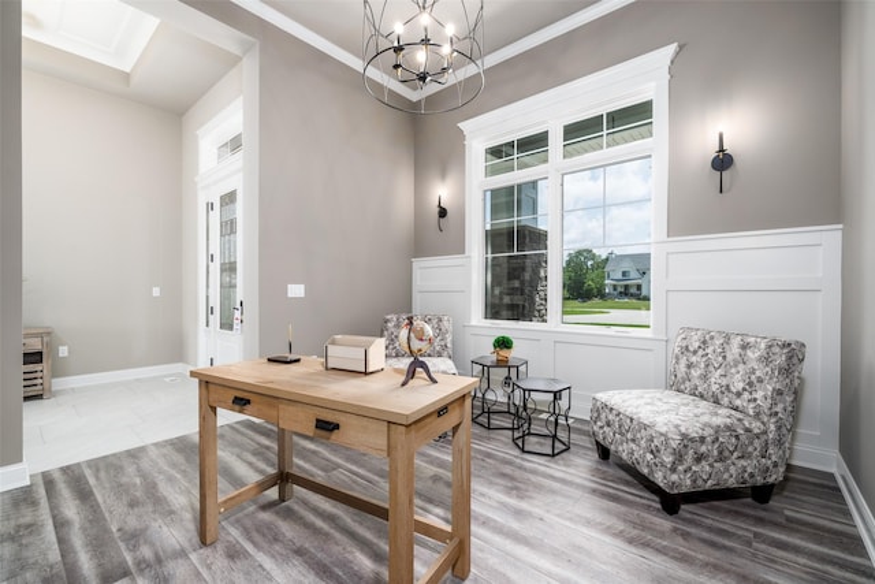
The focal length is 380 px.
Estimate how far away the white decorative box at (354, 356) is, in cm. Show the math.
Edge pixels: (324, 352), (385, 356)
Physical size ≈ 27.5 cm
Size in the image = √((385 − 324)² + (356 − 352)²) = 61 px
Depth = focal length × physical size / size in the image = 380 × 27.5 / 61 = 171.3 cm
